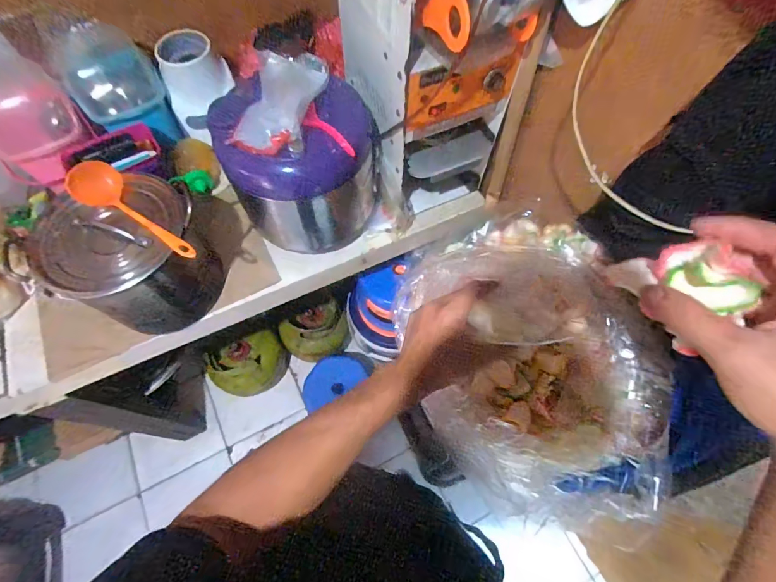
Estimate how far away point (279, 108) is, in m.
0.585
